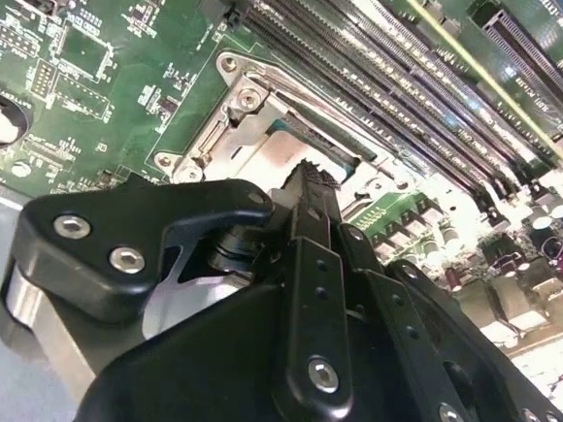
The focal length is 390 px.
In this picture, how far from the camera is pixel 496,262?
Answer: approx. 19.9 centimetres
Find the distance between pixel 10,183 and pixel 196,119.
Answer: approx. 10.4 centimetres
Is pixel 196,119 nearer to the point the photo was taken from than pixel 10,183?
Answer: yep
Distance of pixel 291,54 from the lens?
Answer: approx. 13.7 centimetres
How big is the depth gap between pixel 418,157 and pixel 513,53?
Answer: approx. 4.0 centimetres
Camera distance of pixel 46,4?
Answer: approx. 11.8 centimetres
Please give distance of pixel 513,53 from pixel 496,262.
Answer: approx. 11.3 centimetres
